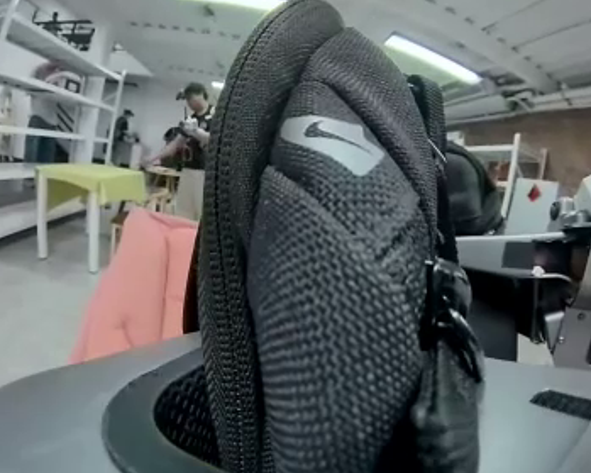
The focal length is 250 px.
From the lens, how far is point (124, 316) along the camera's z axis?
526mm

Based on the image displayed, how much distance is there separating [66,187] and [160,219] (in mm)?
1958

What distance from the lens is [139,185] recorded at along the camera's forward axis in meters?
2.124

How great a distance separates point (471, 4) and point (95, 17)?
174.70 inches

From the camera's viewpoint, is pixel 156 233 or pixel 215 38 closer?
pixel 156 233

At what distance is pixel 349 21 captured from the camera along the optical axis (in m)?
2.300

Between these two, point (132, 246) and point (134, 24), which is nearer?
point (132, 246)

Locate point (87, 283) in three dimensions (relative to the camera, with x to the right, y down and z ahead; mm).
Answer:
(-1529, 400, 1581)

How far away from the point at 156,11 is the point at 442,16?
3.513 meters

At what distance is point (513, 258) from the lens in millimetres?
163

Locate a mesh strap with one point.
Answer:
(322, 312)

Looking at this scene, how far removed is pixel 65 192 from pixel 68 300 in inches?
41.43

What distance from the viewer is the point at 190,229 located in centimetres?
72.7

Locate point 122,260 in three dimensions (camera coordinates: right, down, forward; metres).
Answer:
(-0.433, 0.071, 0.573)

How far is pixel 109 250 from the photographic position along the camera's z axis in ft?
7.016

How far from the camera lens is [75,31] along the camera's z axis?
13.031ft

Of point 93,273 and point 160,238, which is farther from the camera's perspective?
point 93,273

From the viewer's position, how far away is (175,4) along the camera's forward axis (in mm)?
2238
